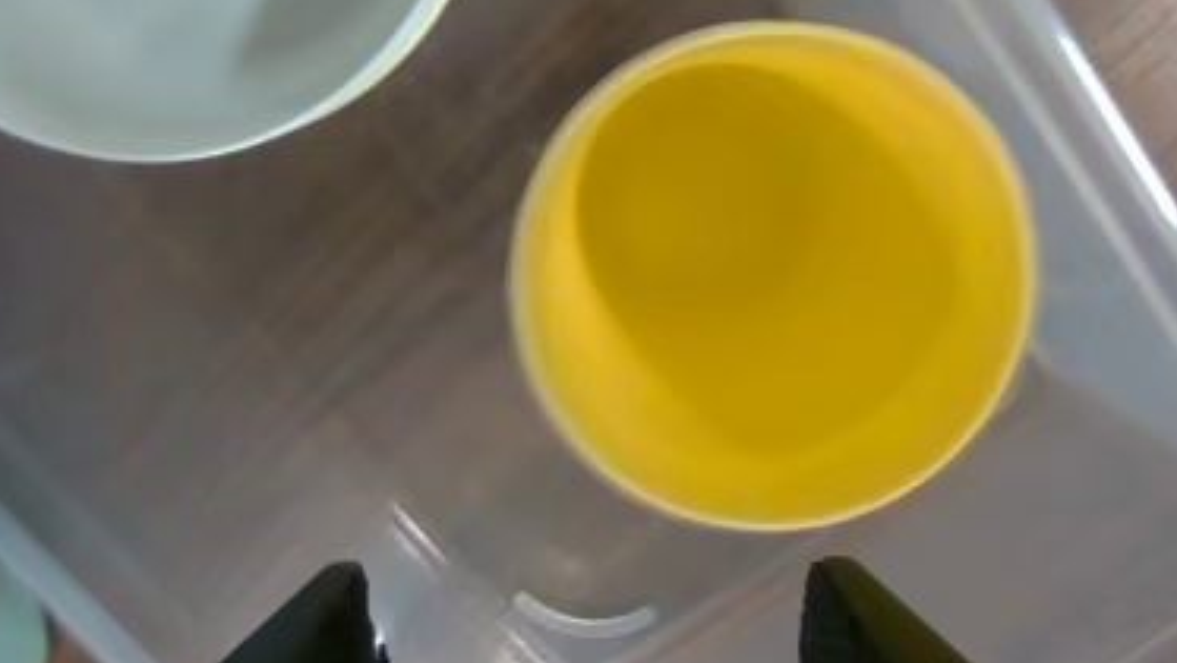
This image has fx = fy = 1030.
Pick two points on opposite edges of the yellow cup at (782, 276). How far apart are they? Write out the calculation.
Real size: about 7.8 cm
Endpoints: (512, 276), (1033, 276)
Size in pixels = 1033 - 512 = 521 px
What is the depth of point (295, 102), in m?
0.194
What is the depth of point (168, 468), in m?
0.274
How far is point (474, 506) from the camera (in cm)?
27.7
